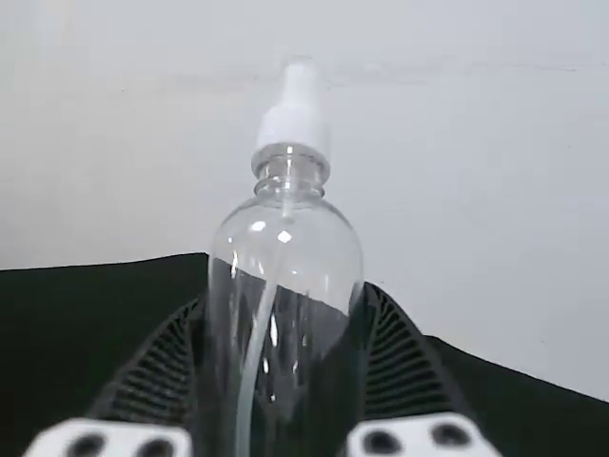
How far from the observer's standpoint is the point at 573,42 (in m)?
0.291

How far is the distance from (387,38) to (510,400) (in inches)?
11.60

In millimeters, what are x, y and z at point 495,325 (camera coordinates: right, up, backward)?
(147, -75, -326)

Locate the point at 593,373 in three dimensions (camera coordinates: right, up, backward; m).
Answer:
(0.194, -0.098, -0.285)

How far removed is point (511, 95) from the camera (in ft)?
1.039

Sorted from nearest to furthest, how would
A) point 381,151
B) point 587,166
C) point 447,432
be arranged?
point 447,432 < point 587,166 < point 381,151

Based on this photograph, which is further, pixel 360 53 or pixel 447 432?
pixel 360 53

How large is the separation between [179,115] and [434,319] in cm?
40.0

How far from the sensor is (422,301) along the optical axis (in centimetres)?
36.1

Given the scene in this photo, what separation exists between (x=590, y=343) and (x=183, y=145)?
0.472 meters

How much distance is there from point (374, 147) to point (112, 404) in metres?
0.340

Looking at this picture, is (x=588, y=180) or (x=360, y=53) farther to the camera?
(x=360, y=53)

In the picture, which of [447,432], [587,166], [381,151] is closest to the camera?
[447,432]

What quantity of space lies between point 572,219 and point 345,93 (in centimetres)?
21.5

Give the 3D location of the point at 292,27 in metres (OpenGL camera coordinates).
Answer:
(-0.006, 0.202, -0.443)

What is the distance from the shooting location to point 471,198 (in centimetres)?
33.7

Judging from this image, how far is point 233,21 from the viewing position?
49.4cm

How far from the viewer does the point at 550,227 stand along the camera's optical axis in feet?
0.995

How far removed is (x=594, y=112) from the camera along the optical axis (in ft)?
0.932

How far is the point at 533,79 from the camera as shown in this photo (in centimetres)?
30.8

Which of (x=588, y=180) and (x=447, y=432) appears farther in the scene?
(x=588, y=180)

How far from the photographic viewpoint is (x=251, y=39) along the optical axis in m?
0.478

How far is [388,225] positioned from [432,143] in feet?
0.256
